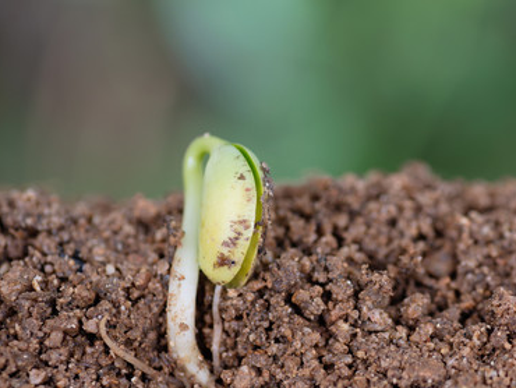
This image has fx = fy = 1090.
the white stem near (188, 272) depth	0.13 m
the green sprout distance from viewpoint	0.13 m
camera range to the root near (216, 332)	0.13 m
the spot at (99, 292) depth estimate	0.13 m
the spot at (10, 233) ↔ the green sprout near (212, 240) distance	0.03 m
